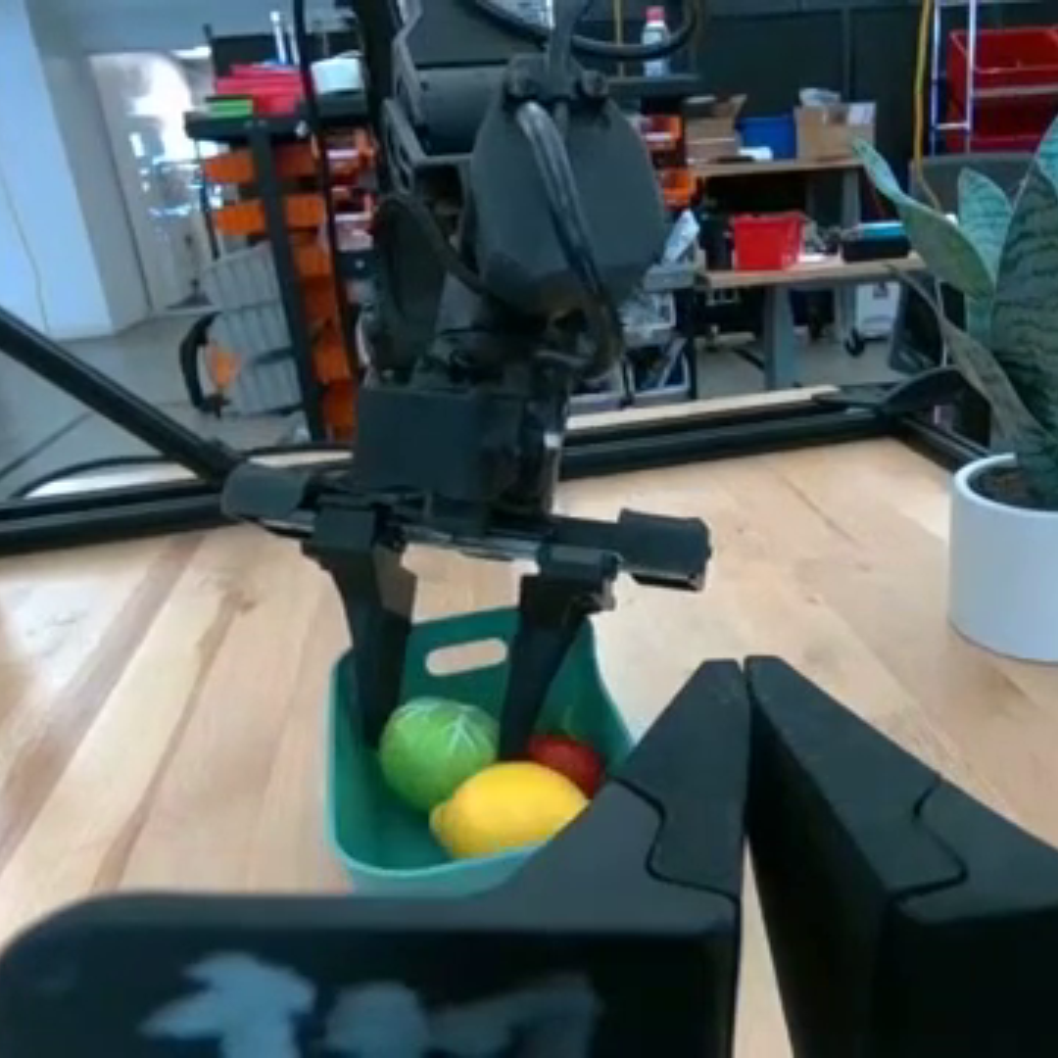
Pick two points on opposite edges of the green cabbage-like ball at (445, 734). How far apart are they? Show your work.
True size ~ 4.0 cm
Endpoints: (388, 780), (478, 709)
Size in pixels = sqrt((478 - 388)**2 + (780 - 709)**2) = 115 px
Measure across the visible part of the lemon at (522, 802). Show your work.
True size ~ 5.1 cm
Endpoints: (430, 825), (576, 789)
Size in pixels = sqrt((576 - 430)**2 + (825 - 789)**2) = 150 px
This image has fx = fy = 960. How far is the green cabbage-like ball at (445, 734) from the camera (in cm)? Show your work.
Depth = focal length * true size / size in pixels = 960 * 4.0 / 115 = 33.4 cm
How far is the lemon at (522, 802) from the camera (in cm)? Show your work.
Depth = focal length * true size / size in pixels = 960 * 5.1 / 150 = 32.6 cm
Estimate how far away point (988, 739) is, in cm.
39.4
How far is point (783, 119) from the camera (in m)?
3.504
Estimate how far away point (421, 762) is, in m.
0.339
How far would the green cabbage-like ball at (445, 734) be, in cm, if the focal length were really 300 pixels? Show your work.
Depth = focal length * true size / size in pixels = 300 * 4.0 / 115 = 10.4 cm
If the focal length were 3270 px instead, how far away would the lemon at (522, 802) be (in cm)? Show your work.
Depth = focal length * true size / size in pixels = 3270 * 5.1 / 150 = 111.2 cm
